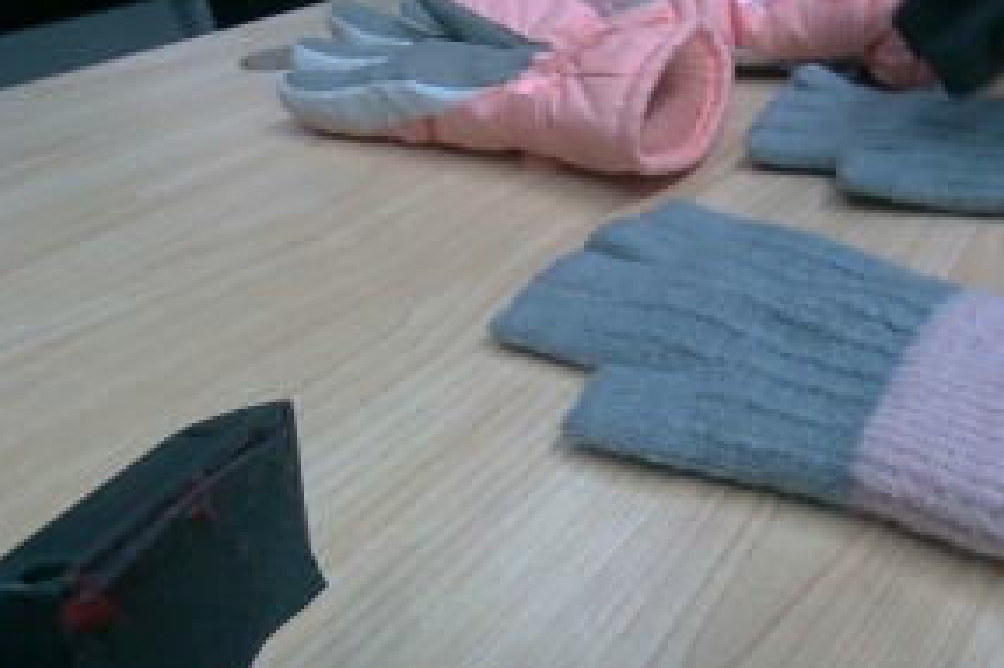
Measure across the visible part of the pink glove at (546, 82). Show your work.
Physical size ≈ 19.1 cm
Opposite edges: (281, 82), (729, 82)
Size in the image = 729 − 281 = 448 px
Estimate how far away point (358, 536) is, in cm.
16.3
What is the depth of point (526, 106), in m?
0.278
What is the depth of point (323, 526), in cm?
16.5
